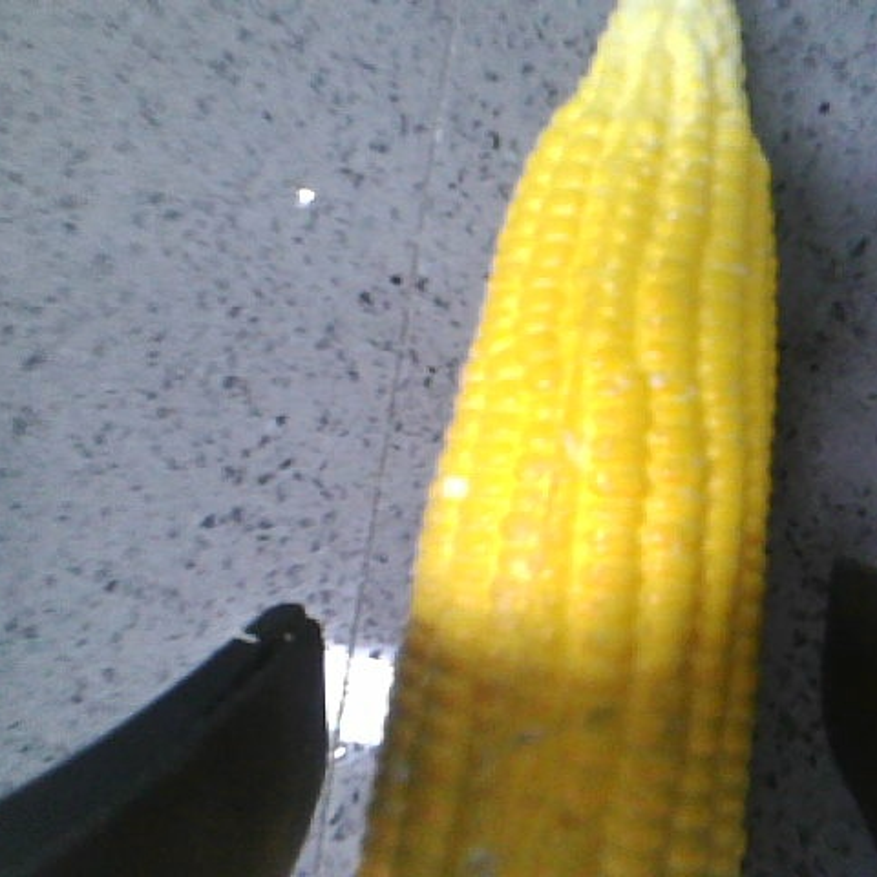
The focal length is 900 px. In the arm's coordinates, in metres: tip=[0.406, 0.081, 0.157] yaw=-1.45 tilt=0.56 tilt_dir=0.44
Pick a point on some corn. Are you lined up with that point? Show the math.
Corn: pixel (574, 711)
Going straight down, the gripper lands at: (585, 664)
Gap right in the image ~ 0.001 m
Gap up in the image ~ -0.004 m
Image right, in the arm's axes = (cos(yaw), sin(yaw)) = (cos(-1.45), sin(-1.45)) = (0.121, -0.993)
Image up, in the arm's axes = (-sin(yaw), cos(yaw)) = (0.993, 0.121)
Move = gap right * image right + gap up * image up = 0.001 * (0.121, -0.993) + (-0.004) * (0.993, 0.121) = (-0.004, -0.001) m
Goal = tip + move = (0.406, 0.081) + (-0.004, -0.001) = (0.402, 0.080) m
Length of the move = sqrt((-0.004)**2 + (-0.001)**2) = 0.004 m
Lined up (within 0.02 m)? 0.004 < 0.02, so yes
